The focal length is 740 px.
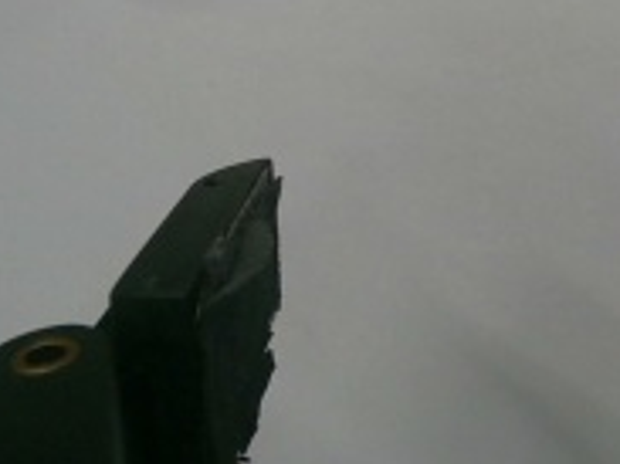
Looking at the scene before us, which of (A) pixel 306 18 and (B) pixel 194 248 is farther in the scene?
(A) pixel 306 18

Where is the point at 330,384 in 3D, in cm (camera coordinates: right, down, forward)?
(0.5, 3.2, 15.8)

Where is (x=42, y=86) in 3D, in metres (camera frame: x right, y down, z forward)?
(-0.074, -0.041, 0.214)

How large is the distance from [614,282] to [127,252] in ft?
0.37

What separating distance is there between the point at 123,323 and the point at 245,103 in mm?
131

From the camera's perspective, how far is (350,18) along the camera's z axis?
0.20 metres

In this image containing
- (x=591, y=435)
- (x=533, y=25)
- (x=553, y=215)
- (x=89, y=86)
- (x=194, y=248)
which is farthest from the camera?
(x=89, y=86)

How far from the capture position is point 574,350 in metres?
0.15

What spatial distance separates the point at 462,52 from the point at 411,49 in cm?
1.4

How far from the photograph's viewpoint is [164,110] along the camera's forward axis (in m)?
0.20

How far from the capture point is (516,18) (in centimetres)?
19.1

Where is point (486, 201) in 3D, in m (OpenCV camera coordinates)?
(0.041, -0.007, 0.169)

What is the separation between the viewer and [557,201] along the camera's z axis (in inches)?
6.48

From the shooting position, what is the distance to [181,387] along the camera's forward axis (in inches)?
2.90

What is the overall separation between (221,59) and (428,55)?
57mm

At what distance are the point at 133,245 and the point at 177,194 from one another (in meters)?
0.02

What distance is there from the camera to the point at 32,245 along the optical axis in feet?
0.62

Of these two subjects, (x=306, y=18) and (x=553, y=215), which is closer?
(x=553, y=215)

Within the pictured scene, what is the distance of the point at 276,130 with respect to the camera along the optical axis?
191mm

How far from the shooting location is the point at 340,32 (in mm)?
202

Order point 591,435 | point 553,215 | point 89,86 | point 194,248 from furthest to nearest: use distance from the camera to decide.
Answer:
point 89,86 → point 553,215 → point 591,435 → point 194,248

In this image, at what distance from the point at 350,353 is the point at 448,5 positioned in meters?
0.10

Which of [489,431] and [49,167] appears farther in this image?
[49,167]
